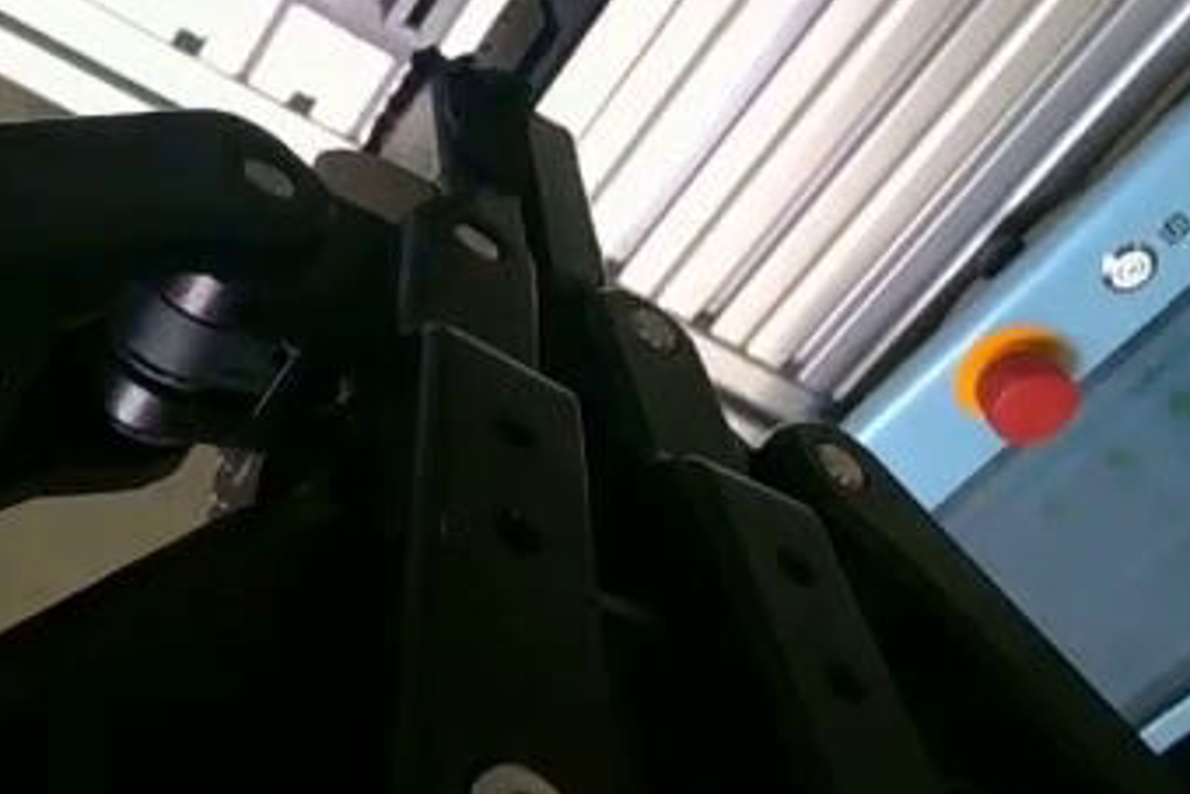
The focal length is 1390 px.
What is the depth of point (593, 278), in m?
0.134
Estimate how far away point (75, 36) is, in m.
0.426
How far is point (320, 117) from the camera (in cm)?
44.0
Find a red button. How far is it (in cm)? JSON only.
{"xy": [1027, 397], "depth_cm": 42.4}
